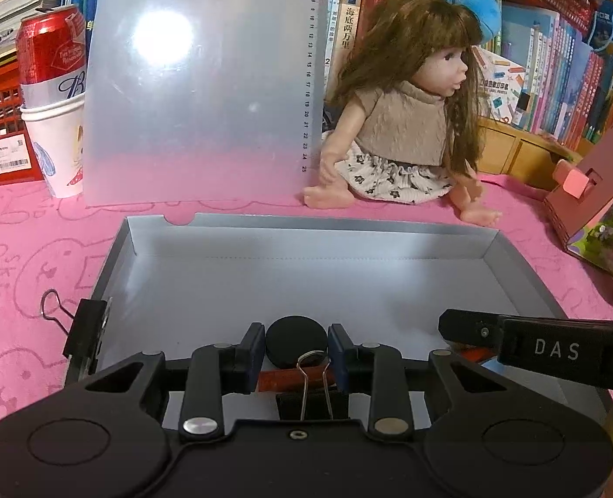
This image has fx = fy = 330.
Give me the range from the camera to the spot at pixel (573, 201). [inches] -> 12.6 inches
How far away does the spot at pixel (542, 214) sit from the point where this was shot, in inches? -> 15.3 inches
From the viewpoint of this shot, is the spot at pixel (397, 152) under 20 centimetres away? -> no
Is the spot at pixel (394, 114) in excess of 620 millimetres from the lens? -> no
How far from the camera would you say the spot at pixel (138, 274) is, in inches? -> 7.4 inches
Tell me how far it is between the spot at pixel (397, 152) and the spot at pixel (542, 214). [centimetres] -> 27.4 centimetres
